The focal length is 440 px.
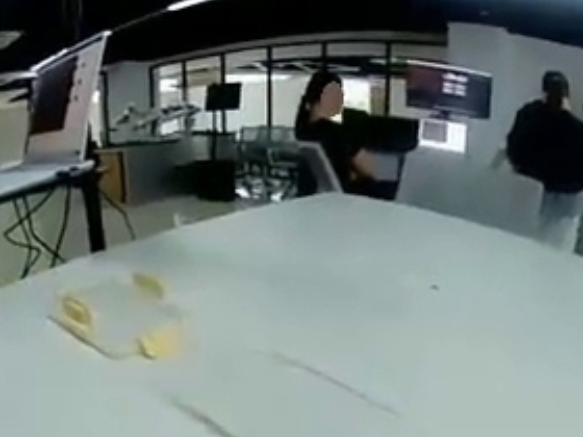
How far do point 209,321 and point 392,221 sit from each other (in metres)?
0.59

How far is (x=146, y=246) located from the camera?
0.71 meters

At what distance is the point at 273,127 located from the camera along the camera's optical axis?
5.25m

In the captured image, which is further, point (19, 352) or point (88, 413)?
point (19, 352)

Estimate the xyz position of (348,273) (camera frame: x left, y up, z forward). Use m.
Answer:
(-0.079, -0.074, 0.603)

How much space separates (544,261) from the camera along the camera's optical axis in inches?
30.25

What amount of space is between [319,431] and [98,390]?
0.606 ft

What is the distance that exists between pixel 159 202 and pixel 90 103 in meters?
4.29

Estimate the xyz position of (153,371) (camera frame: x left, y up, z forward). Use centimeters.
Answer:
(12.0, -12.9, 34.8)

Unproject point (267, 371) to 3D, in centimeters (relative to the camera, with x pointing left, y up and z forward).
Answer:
(2.0, -12.9, 35.6)

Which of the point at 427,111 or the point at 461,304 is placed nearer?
the point at 461,304

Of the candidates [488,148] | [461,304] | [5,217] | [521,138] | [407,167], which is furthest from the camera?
[488,148]

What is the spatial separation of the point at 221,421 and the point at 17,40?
5.87 meters

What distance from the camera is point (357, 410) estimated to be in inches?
12.07

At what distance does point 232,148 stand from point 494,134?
301.1cm

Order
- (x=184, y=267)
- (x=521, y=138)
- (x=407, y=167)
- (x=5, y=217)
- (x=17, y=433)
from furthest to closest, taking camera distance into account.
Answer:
1. (x=5, y=217)
2. (x=521, y=138)
3. (x=407, y=167)
4. (x=184, y=267)
5. (x=17, y=433)

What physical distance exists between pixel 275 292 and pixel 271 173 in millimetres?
4457

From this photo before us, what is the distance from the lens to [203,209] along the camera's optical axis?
14.577ft

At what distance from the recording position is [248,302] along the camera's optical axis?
0.49m

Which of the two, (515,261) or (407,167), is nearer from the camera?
(515,261)

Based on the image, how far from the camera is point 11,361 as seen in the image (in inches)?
13.84

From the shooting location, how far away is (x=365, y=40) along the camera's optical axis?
16.552 feet

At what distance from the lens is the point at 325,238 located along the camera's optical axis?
2.548 ft
